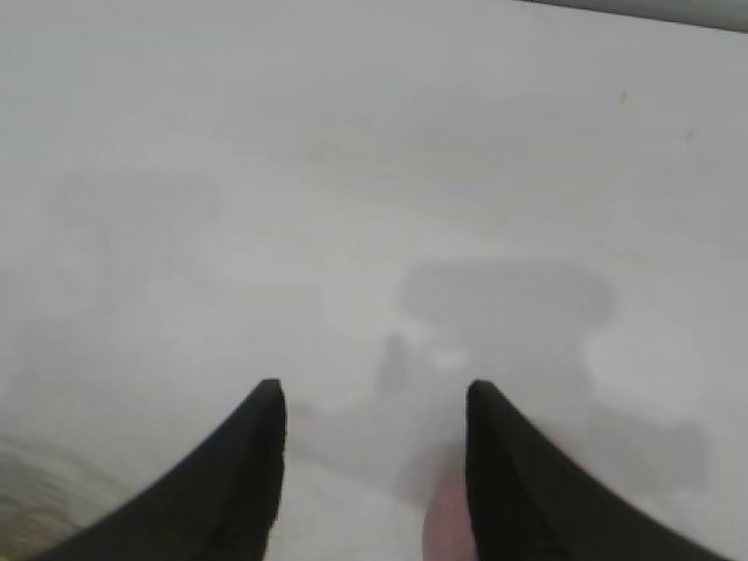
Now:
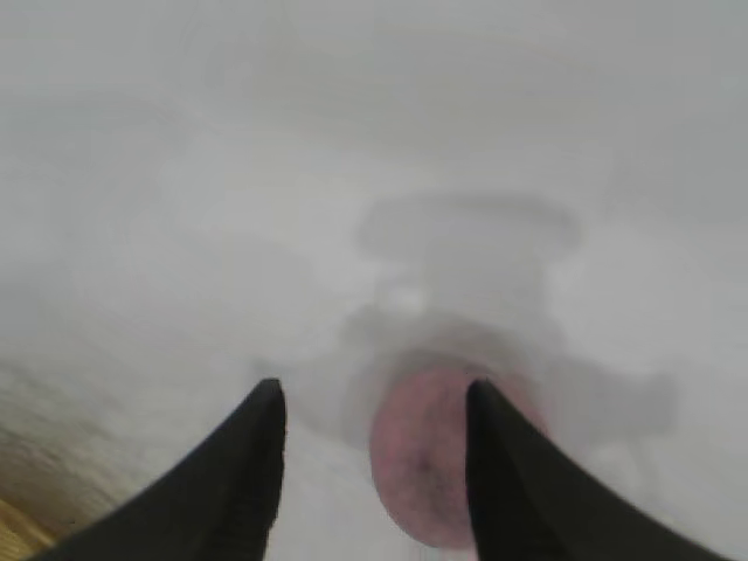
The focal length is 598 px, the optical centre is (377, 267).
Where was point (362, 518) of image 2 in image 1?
out of view
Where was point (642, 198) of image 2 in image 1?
[676, 301]
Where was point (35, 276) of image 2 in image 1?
[106, 376]
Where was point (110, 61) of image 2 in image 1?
[181, 182]
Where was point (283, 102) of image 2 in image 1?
[334, 215]
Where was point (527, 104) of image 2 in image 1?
[560, 214]
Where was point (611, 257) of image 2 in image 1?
[650, 358]
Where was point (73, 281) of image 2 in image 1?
[140, 381]
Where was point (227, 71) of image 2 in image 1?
[284, 189]
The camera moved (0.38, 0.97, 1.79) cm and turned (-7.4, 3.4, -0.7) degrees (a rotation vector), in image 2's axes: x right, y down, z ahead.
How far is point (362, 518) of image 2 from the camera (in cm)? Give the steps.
Same point in image 1: out of view, so can't triangulate
Depth by eye ≈ 24.0 cm
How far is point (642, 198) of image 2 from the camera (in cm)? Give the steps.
Same point in image 1: (676, 301)
Lens distortion: small
Corrected for the turn = (676, 301) rotated by (7.4, -3.4, 0.7) degrees = (633, 227)
Disparity in y = 227 - 198 = 29 px
Pixels from centre = 227 - 267 = -40 px
Depth = (focal length × move down - pixels from centre × move ahead) / disparity = (598 × 0.97 - (-40) × 1.79) / 29 = (580.06 - (-71.6)) / 29 = 651.66 / 29 = 22.5 cm
